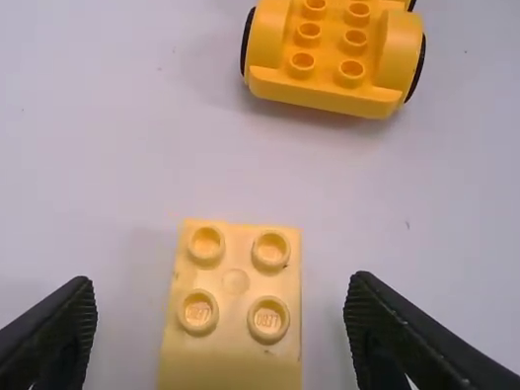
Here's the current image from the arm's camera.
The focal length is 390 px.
Up or down, and how much, to bring the fingers in line with the yellow wheeled chassis seen at 330,45 in the wrist camera picture? 0.048 m up
how far till the fingertips are even with the yellow wheeled chassis seen at 330,45 ~0.070 m
You're trying to reach the yellow wheeled chassis seen at 330,45. Move left or right? right
